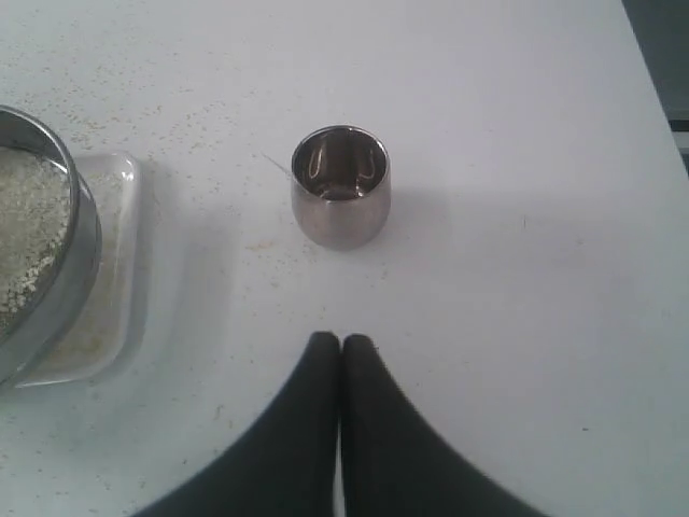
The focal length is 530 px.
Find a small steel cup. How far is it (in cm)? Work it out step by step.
Pixel: (340, 162)
Edges: (341, 126), (341, 249)
Size in the image = 249 - 126 = 123 px
Real size ≈ 9.0 cm
Distance from the camera = focal length * real size / size in the image = 530 * 9.0 / 123 = 38.8 cm
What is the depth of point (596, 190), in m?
0.44
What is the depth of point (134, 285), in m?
0.41
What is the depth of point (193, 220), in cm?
43.6
